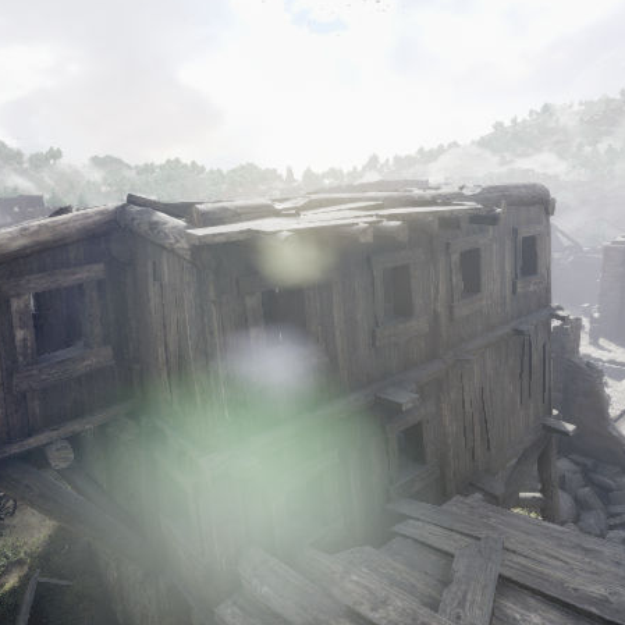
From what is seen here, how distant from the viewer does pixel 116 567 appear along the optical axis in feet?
30.4

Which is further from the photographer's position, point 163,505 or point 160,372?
point 163,505

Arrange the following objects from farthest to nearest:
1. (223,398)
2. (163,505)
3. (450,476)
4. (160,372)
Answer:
1. (450,476)
2. (163,505)
3. (160,372)
4. (223,398)

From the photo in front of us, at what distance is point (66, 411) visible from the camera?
623cm

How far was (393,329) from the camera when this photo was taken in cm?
728

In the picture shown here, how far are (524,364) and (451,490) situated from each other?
3459 mm

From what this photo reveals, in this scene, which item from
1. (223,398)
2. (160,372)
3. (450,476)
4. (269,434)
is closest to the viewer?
(223,398)

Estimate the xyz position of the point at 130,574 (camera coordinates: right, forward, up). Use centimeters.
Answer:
(-360, 863, -513)

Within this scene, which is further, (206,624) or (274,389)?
(206,624)

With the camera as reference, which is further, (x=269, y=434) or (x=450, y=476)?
(x=450, y=476)

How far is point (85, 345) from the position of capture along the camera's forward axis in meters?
6.55

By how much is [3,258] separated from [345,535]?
6.24 meters

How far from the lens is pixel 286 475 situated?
238 inches

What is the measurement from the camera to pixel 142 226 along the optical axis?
592 centimetres

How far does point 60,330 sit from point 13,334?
4758 millimetres

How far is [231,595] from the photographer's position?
5685 millimetres

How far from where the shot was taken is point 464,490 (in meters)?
9.00

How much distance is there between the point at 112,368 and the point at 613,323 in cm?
3579

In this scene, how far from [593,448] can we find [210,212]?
1699 cm

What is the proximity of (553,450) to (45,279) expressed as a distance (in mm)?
12210

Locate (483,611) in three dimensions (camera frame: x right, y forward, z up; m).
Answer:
(1.72, 4.72, -3.03)

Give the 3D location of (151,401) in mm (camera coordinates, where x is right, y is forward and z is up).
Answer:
(-2458, 6615, -1341)

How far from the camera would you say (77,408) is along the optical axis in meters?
6.33
